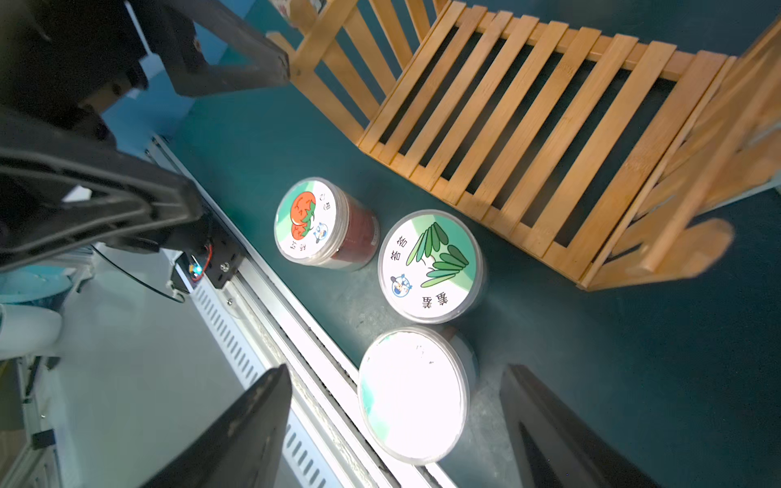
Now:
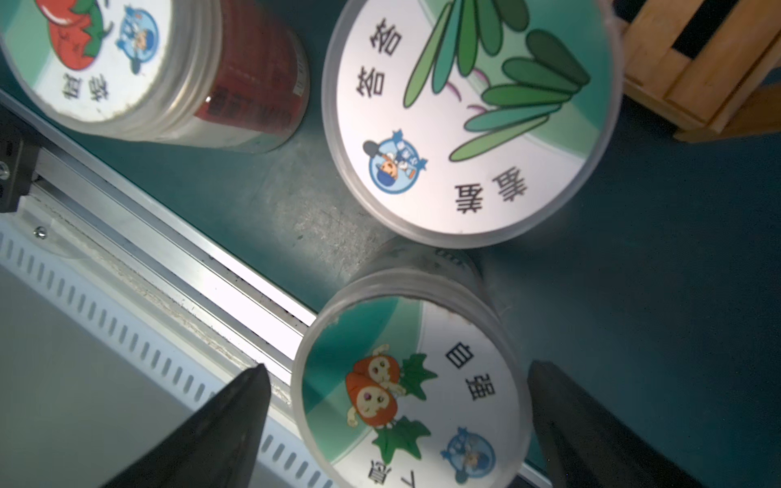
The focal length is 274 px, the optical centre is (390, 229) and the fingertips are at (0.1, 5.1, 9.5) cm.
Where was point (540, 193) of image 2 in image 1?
[453, 303]
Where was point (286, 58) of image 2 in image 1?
[370, 230]
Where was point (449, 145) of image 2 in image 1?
[421, 281]
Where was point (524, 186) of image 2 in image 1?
[446, 300]
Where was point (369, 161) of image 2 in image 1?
[392, 284]
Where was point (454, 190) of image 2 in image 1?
[422, 299]
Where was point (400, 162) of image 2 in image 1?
[403, 285]
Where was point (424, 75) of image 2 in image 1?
[413, 255]
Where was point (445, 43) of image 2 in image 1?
[421, 245]
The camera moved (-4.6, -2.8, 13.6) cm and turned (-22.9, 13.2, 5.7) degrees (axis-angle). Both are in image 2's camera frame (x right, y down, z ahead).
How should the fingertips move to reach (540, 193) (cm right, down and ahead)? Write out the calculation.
Match in image 1: (453, 303)
Lens distortion: small
With the camera's turn undone = (453, 303) rotated by (22.9, -13.2, -5.7) degrees = (389, 188)
Shift in x = 389 - 540 = -151 px
Pixels from centre = 389 - 390 = -1 px
Depth = (focal length * move right - pixels from centre * move ahead) / shift = (274 * (-4.6) - (-1) * 13.6) / (-151) = (-1260.4 - (-13.6)) / (-151) = -1246.8 / (-151) = 8.3 cm
Right of the camera = (x - centre x) * depth / focal length = (540 - 390) * 8.3 / 274 = 4.5 cm
Down from the camera = (y - centre y) * depth / focal length = (193 - 229) * 8.3 / 274 = -1.1 cm
From the fingertips = (right, down, depth) - fingertips = (4.5, -1.1, 8.3) - (0.1, 5.1, 9.5) = (4.4, -6.2, -1.2) cm
Would closing now pinch that exact spot? no
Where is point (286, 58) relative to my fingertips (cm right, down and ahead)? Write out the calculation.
Match in image 1: (370, 230)
Lens distortion: small, but non-square pixels can throw off triangulation
Depth ~ 14.7 cm
Right of the camera ~ -5.6 cm
Down from the camera ~ -8.5 cm
From the fingertips = (right, down, depth) - fingertips = (-5.6, -8.5, 14.7) - (0.1, 5.1, 9.5) = (-5.7, -13.6, 5.2) cm
Would closing now pinch that exact spot? no
